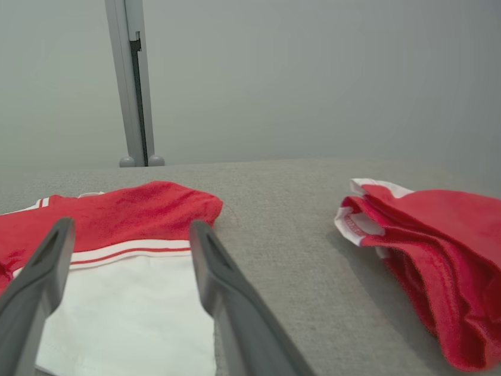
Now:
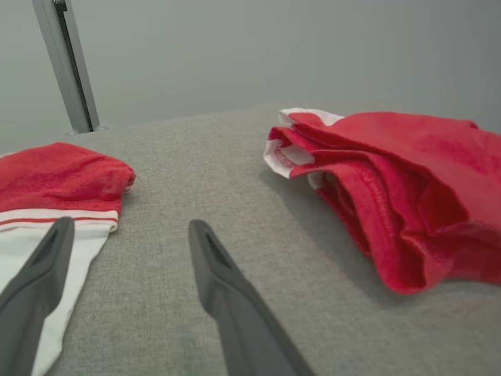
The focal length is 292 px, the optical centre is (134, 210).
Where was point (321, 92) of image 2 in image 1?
[378, 144]
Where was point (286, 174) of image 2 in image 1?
[356, 241]
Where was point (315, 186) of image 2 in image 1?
[382, 255]
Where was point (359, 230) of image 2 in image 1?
[424, 305]
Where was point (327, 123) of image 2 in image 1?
[396, 195]
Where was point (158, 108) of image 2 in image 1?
[213, 144]
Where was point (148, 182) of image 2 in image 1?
[220, 228]
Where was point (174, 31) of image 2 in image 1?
[238, 76]
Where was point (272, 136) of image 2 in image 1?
[344, 203]
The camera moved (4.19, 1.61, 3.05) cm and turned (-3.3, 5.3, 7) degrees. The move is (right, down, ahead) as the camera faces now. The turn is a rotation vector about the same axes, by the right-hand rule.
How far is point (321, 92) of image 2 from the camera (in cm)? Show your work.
In image 1: (378, 144)
Lens distortion: too large to triangulate
Depth by eye ≈ 59.3 cm
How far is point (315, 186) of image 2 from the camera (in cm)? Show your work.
In image 1: (382, 255)
Lens distortion: too large to triangulate
Depth by eye ≈ 19.8 cm
